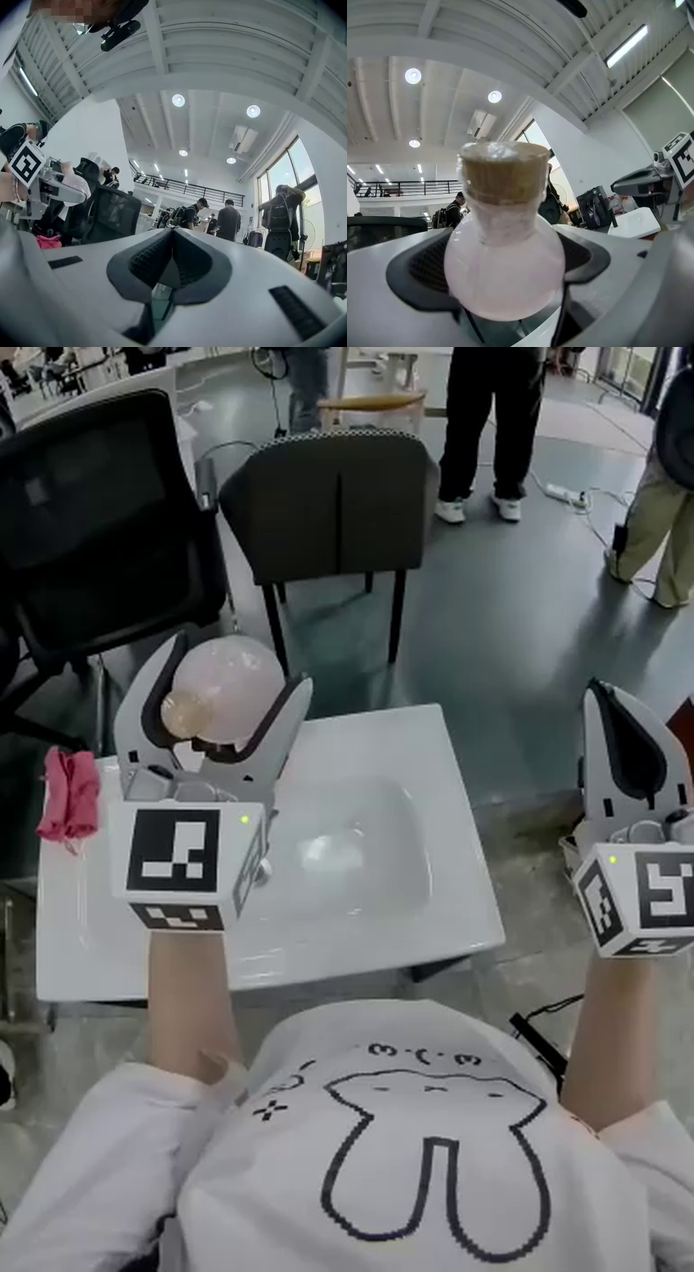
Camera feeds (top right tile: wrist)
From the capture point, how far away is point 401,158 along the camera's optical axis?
3.717 m

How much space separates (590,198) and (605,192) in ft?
2.647

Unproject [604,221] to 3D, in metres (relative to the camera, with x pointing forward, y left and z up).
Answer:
(2.209, -1.912, -1.070)

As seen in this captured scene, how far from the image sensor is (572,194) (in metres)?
3.815

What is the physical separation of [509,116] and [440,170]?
4.713 meters

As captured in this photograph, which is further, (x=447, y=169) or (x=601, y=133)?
(x=447, y=169)

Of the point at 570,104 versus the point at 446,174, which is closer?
the point at 570,104

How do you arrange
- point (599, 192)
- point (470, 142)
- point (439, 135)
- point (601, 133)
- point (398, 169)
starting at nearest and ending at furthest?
point (599, 192), point (601, 133), point (398, 169), point (439, 135), point (470, 142)

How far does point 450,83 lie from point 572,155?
5.235 meters

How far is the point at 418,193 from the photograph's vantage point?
13.837ft

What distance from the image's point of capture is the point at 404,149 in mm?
3865

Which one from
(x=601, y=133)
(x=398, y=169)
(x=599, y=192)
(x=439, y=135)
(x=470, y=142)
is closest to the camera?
(x=599, y=192)

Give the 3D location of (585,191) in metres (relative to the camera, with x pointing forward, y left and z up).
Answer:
(3.271, -1.982, -0.529)

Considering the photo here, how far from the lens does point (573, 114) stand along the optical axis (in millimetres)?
2380

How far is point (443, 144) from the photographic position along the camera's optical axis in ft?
18.541

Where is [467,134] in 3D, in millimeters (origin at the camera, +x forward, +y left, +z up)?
(5805, 2974, 2241)

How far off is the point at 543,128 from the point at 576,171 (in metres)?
2.061

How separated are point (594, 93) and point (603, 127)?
104.2cm

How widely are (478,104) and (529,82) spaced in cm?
416.4

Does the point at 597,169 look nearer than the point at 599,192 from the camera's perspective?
No

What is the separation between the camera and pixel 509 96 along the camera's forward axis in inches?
186.03

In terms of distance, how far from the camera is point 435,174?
201.33 inches

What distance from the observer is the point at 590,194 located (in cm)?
250.3
